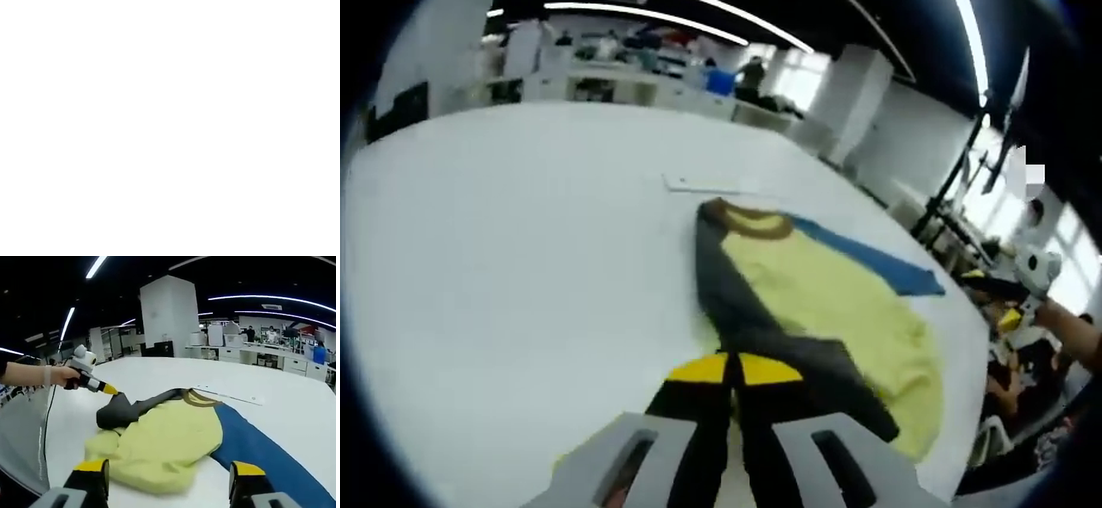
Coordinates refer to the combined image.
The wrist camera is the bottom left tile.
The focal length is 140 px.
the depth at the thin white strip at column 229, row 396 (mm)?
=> about 457 millimetres
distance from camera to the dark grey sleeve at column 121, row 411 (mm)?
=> about 331 millimetres
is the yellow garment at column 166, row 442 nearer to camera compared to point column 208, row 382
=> yes
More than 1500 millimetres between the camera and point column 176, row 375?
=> no
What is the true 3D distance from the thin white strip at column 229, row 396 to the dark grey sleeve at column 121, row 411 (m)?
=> about 0.357 metres
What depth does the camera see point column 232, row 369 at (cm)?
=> about 81.8 centimetres
